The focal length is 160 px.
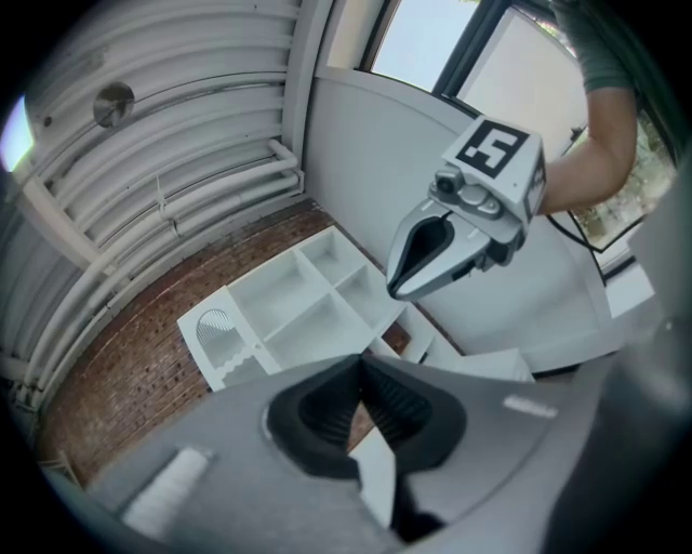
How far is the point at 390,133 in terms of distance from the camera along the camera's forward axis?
0.751 metres

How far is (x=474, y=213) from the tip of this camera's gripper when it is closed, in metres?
0.151

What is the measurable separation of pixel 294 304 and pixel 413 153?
1.127 metres

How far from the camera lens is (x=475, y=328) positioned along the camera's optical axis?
103.8cm

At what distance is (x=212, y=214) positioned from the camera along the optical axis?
2.863ft

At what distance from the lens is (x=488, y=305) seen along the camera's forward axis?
882 millimetres

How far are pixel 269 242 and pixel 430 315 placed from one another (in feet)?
4.834

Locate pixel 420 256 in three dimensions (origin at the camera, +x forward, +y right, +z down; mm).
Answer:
(178, 78, -20)

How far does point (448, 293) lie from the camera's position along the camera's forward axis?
3.547 feet

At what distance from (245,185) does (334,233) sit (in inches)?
31.83

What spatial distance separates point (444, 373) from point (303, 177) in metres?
1.530

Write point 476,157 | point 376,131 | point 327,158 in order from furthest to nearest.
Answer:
point 327,158 → point 376,131 → point 476,157

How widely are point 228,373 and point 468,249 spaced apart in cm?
85.5

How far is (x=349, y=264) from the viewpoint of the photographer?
1111 mm

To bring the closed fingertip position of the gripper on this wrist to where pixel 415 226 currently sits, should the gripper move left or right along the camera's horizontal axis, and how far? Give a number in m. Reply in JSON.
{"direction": "right", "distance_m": 0.060}

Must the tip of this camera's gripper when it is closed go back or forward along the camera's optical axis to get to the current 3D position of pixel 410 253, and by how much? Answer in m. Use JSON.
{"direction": "forward", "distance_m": 0.056}

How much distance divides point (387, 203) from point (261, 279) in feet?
3.062

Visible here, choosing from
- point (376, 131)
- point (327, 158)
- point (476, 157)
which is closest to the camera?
point (476, 157)

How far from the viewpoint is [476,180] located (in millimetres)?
113

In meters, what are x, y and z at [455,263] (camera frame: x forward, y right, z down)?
(0.127, 0.089, -0.010)

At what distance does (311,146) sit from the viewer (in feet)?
3.849

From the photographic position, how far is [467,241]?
0.412 ft

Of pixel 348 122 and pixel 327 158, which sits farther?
pixel 327 158

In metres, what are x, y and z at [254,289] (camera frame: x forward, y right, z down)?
(0.879, -0.572, 0.087)

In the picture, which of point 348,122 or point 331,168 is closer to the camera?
point 348,122

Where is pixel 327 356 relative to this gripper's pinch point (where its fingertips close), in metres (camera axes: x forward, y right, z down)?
(0.787, -0.154, 0.428)

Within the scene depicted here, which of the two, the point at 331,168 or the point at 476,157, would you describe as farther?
the point at 331,168
